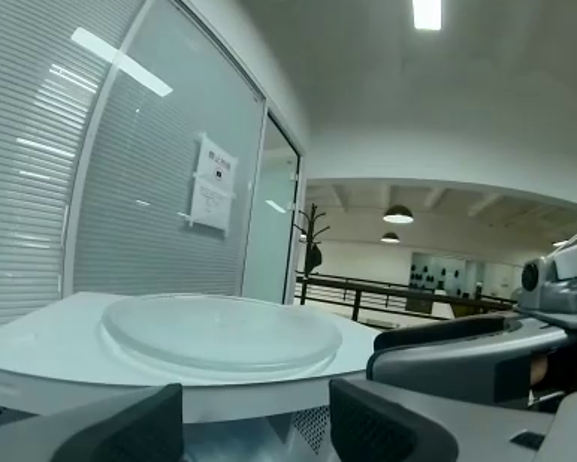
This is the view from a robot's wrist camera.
At what distance from the camera does the spot at pixel (163,130) appear? Report lengths in metres. Round it.
=> 0.90 m
Quick one: depth of the spot at pixel (314,163)? Report lengths in metres. Round it.
=> 2.60 m
Estimate the distance from the camera to the spot at pixel (251,159). Report lengths in metres. Round it.
=> 1.57 m
What's the z-distance of the spot at pixel (132,78) from the camera? Report lengths in metres. Round it.
=> 0.73 m
In this image, is the spot at pixel (91,127) over 0.38 m away from the camera?
=> yes
